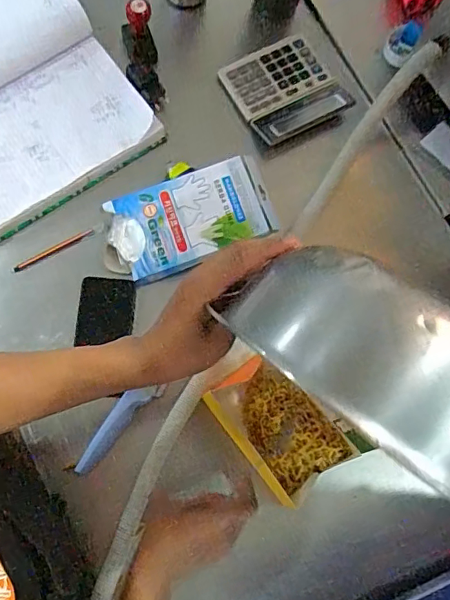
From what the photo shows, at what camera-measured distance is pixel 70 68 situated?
28.96 inches

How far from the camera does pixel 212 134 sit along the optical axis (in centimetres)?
75.1

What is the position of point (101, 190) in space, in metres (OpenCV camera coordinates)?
(-0.176, -0.152, 0.707)

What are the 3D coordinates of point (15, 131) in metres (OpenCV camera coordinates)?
(-0.302, -0.240, 0.717)

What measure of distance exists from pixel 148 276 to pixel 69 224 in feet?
0.445

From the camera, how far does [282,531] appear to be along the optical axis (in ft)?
2.093

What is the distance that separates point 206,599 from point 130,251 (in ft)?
1.531

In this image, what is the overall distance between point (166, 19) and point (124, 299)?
48.8 cm

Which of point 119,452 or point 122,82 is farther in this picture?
point 122,82

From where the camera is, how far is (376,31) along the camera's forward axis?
846 mm

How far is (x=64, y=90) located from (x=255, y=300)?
20.87 inches

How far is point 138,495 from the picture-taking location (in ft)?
1.907

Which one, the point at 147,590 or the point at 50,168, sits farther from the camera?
the point at 50,168

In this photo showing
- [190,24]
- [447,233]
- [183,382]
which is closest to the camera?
[183,382]

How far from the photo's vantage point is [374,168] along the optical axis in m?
0.787

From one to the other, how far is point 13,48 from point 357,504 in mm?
768

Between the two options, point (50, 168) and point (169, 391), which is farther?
point (50, 168)

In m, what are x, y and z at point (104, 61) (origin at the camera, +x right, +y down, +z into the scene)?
(-0.176, -0.337, 0.740)

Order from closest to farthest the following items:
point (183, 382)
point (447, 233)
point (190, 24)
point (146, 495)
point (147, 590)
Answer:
point (147, 590) < point (146, 495) < point (183, 382) < point (447, 233) < point (190, 24)

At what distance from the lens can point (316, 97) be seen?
80.0cm

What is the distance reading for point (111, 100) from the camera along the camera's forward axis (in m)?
0.741

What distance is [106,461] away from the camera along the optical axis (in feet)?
2.006

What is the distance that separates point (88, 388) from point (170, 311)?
0.327ft
